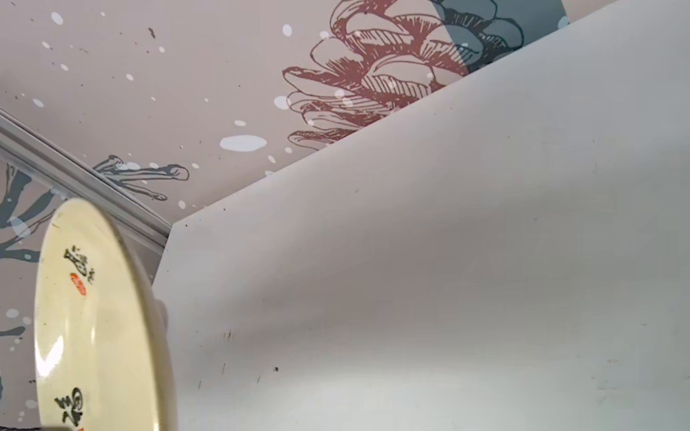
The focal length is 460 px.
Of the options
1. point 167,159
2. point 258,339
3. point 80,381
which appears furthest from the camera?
point 167,159

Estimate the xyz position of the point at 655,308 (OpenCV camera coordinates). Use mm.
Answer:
(168, 50, 266)

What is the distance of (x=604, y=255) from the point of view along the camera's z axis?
11.75 inches

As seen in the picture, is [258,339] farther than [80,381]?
Yes

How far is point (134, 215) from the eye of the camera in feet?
2.433

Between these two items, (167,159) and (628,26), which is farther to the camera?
(167,159)

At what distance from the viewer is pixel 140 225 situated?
75.1 centimetres

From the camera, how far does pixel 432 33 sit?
0.465 metres

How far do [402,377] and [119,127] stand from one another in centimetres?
50.0

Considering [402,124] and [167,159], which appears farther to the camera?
[167,159]

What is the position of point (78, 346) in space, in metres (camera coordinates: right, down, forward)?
(-0.130, 0.059, 0.208)

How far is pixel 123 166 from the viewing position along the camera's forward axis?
0.678 metres

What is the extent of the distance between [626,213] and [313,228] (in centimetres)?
28.2

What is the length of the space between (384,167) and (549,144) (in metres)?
0.155

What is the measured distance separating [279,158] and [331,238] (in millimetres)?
186

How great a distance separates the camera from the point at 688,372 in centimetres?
24.1

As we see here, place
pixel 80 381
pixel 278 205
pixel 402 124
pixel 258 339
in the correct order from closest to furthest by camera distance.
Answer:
pixel 80 381 → pixel 258 339 → pixel 402 124 → pixel 278 205

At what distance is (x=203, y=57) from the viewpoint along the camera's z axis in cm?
52.1

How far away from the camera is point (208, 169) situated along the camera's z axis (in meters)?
0.657

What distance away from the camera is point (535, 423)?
0.267 meters

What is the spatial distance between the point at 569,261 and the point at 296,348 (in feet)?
0.766

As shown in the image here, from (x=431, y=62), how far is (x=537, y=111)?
131mm

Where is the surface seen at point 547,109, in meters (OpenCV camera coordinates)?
(0.152, -0.072, 0.386)
